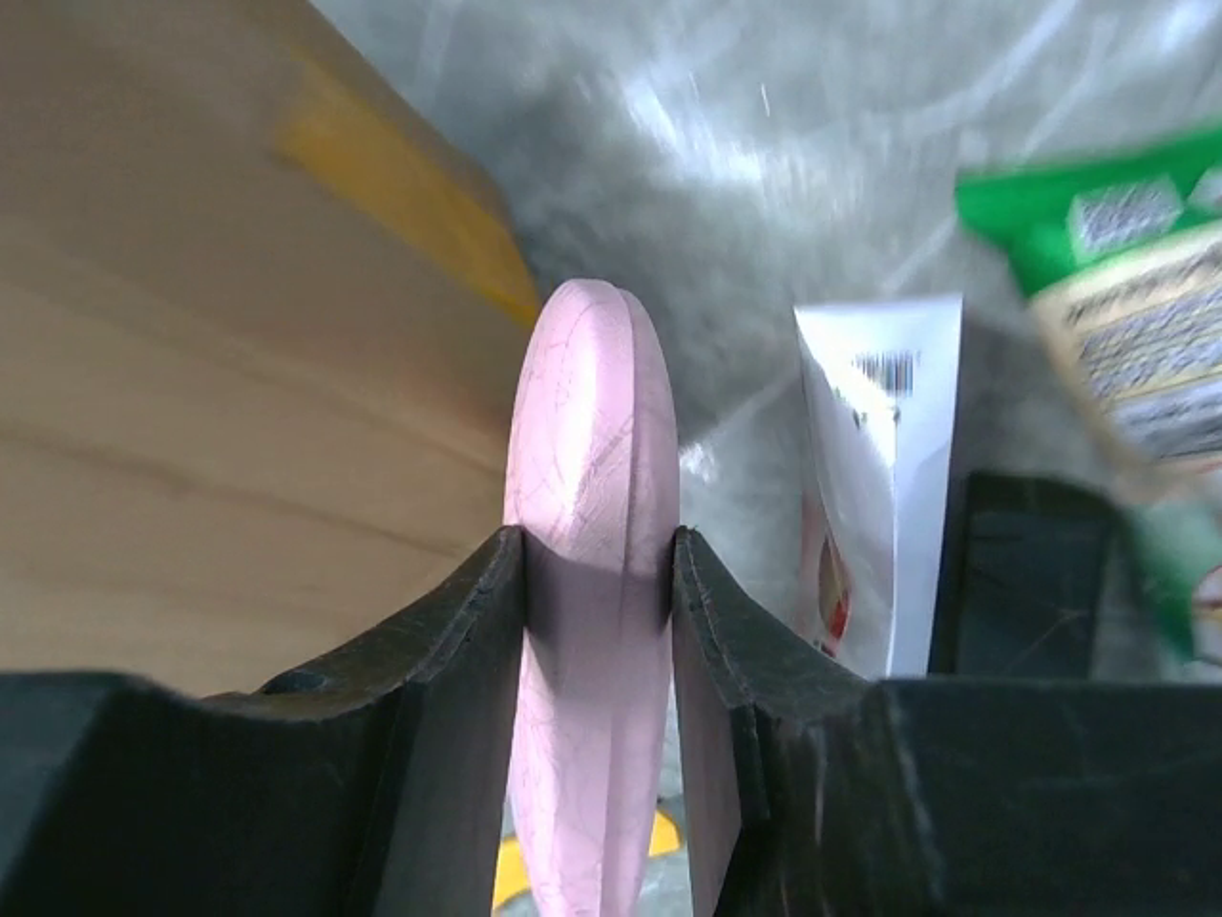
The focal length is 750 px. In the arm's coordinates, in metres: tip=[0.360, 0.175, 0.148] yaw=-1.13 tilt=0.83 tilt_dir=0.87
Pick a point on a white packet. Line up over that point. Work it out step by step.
White packet: at (881, 362)
Spot straight below the gripper: (599, 547)
Gap right in the picture ≈ 0.044 m
Gap up in the picture ≈ 0.035 m
Picture right, in the arm's axes = (cos(yaw), sin(yaw)) = (cos(-1.13), sin(-1.13)) = (0.427, -0.904)
Picture up, in the arm's axes = (-sin(yaw), cos(yaw)) = (0.904, 0.427)
Move = gap right * picture right + gap up * picture up = 0.044 * (0.427, -0.904) + 0.035 * (0.904, 0.427) = (0.050, -0.025) m
Target = tip + move = (0.360, 0.175) + (0.050, -0.025) = (0.410, 0.150) m
Length of the move = sqrt(0.050^2 + (-0.025)^2) = 0.056 m
Already lined up (within 0.02 m)? 0.056 >= 0.02, so no
